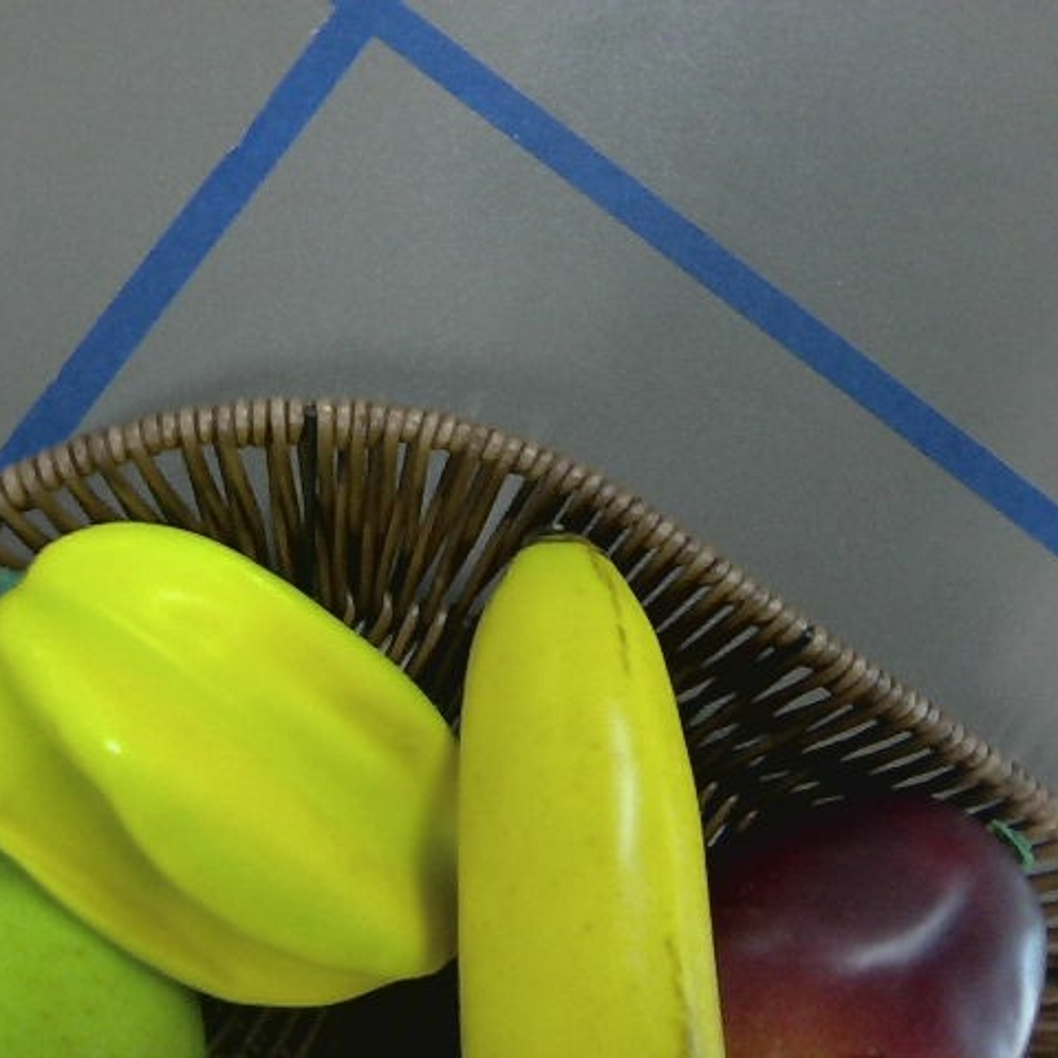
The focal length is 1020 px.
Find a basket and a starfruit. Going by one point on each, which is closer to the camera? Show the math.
Basket: pixel (389, 508), depth ~ 20.1 cm
Starfruit: pixel (208, 765), depth ~ 15.3 cm
Depths: 15.3 < 20.1
Answer: starfruit
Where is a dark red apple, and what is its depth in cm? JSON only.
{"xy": [878, 924], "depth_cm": 17.6}
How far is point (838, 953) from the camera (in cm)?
17.3
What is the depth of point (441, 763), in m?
0.174
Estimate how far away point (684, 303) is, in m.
0.236
